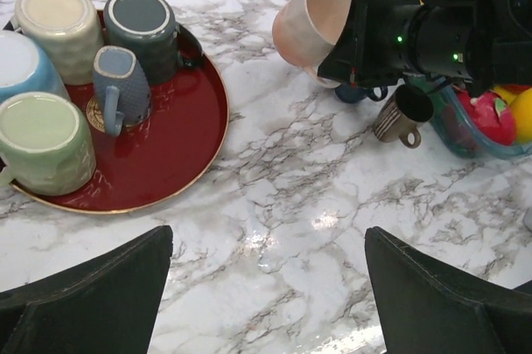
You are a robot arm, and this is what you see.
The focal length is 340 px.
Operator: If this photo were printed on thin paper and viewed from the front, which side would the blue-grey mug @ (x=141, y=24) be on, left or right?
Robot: left
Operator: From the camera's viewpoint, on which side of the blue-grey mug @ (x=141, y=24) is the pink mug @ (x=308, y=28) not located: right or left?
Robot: left
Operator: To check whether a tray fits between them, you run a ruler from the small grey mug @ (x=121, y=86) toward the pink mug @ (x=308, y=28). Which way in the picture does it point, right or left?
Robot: right
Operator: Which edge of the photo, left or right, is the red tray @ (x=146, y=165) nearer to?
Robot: left
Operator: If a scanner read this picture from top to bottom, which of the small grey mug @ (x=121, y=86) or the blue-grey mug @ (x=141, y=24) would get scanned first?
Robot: the blue-grey mug
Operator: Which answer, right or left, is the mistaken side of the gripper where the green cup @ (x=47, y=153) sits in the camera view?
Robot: right
